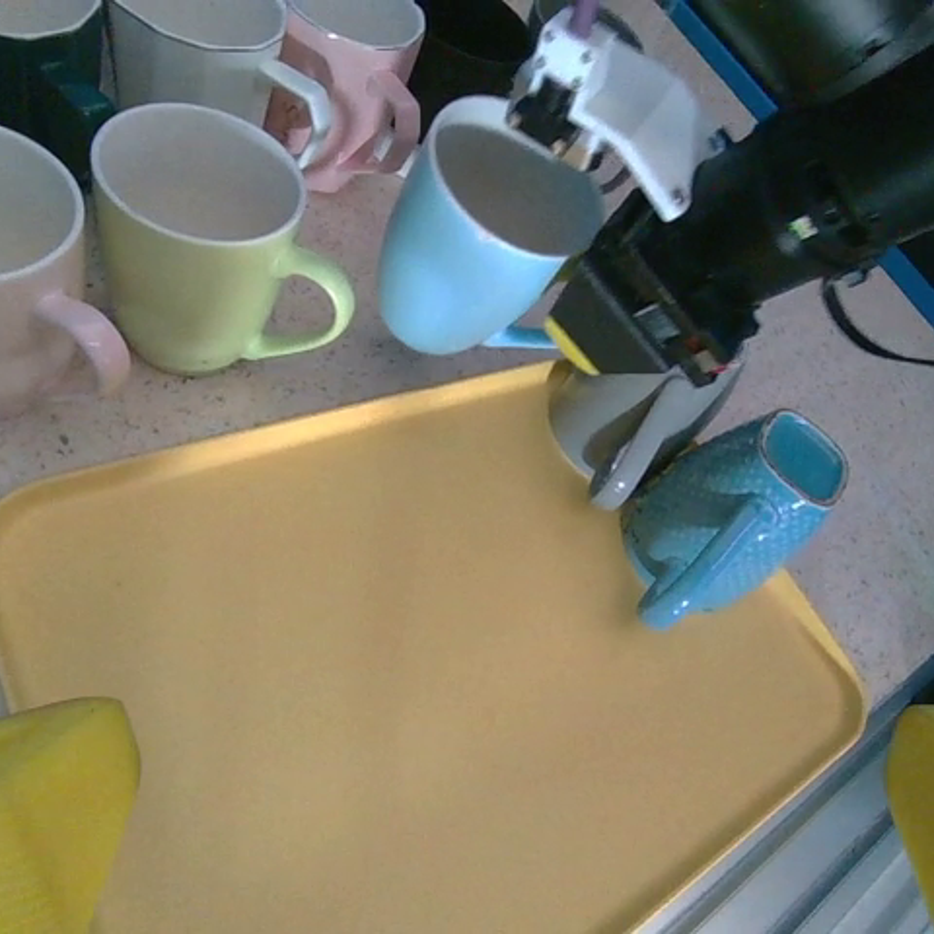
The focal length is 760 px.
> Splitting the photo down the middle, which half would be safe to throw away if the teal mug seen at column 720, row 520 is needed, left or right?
left
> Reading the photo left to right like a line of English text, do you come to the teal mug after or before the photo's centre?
after
